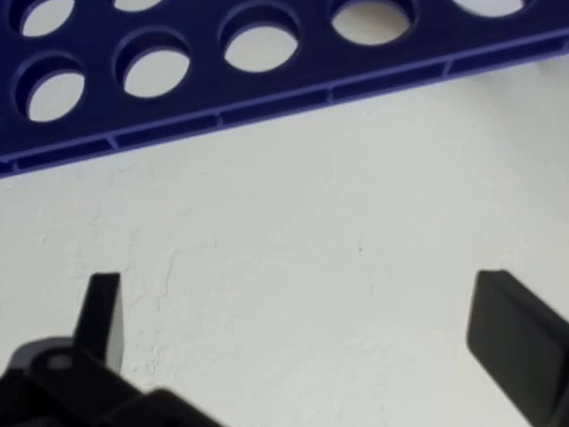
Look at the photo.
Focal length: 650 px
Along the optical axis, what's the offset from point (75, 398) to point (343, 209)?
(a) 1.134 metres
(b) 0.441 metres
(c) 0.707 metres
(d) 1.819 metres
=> (b)
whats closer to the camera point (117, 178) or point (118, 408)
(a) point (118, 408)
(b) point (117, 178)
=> (a)
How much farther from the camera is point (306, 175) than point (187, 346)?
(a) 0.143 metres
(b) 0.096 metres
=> (a)
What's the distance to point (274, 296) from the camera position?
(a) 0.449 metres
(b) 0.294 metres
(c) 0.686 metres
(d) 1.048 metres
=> (a)
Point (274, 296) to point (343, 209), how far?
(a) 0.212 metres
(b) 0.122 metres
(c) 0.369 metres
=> (b)
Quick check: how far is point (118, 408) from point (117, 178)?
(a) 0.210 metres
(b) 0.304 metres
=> (b)
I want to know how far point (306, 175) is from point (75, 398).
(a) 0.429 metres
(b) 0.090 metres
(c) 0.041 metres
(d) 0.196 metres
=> (a)
